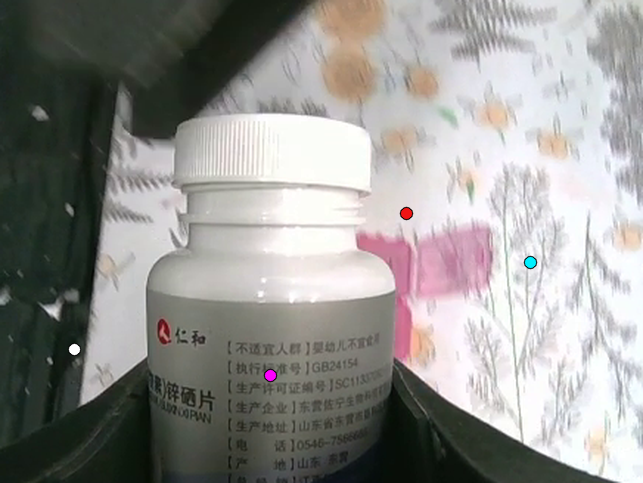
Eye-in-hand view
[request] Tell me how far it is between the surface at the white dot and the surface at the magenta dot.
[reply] Roughly 189 millimeters.
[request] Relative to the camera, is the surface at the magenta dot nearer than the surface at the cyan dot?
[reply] Yes
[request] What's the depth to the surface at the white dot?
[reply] It's 251 millimeters away.
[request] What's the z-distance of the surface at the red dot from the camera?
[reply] About 296 millimeters from the camera.
